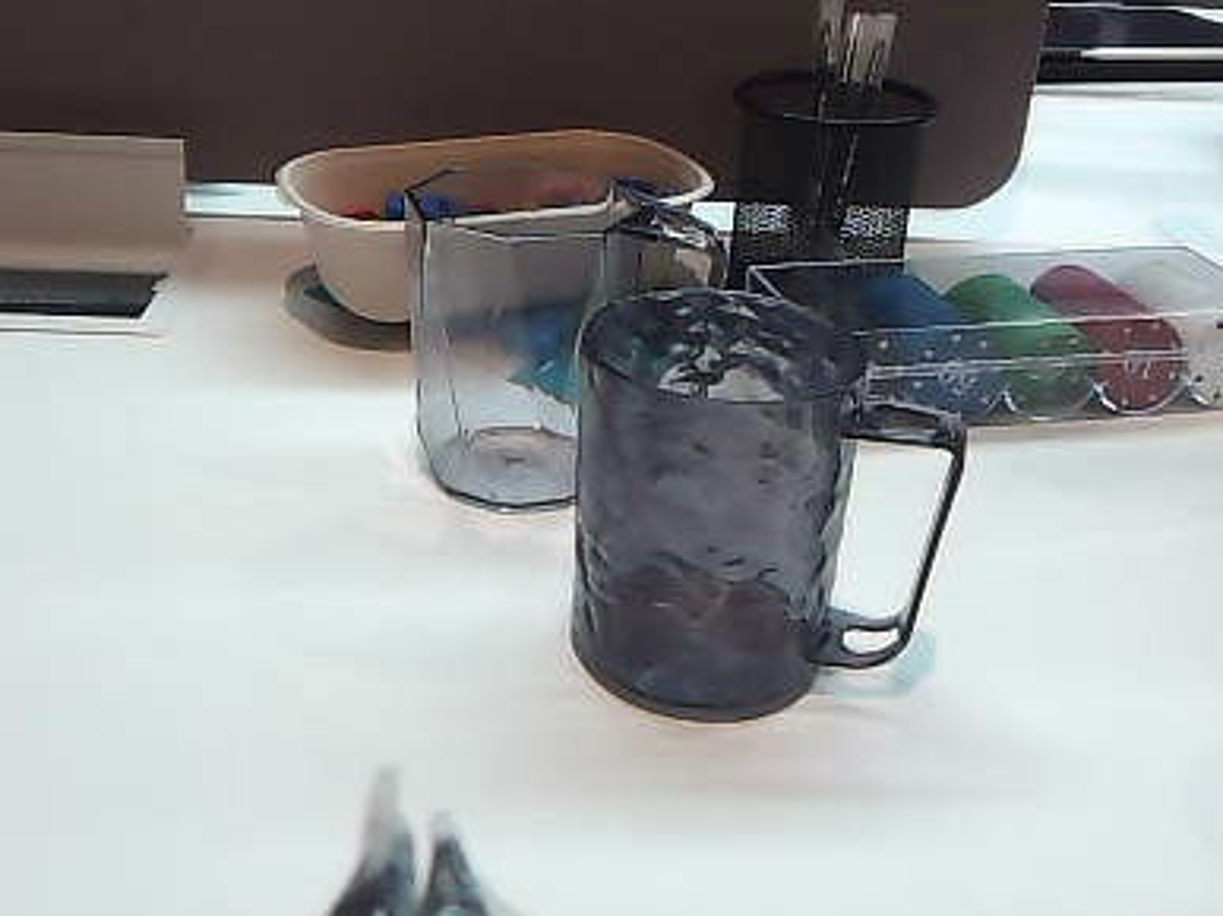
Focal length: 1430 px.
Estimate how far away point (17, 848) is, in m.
0.34
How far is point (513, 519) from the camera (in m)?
0.48
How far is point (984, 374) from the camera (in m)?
0.56
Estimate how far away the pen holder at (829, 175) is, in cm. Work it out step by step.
Real size ≈ 7.8 cm
Edges: (739, 177), (913, 181)
Size in pixels = √((913 - 739)² + (181 - 177)²) = 174 px
Depth = focal length × real size / size in pixels = 1430 × 7.8 / 174 = 64.1 cm
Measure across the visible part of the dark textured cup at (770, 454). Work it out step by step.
Real size ≈ 11.6 cm
Edges: (762, 711), (775, 297)
Size in pixels = √((775 - 762)² + (711 - 297)²) = 414 px
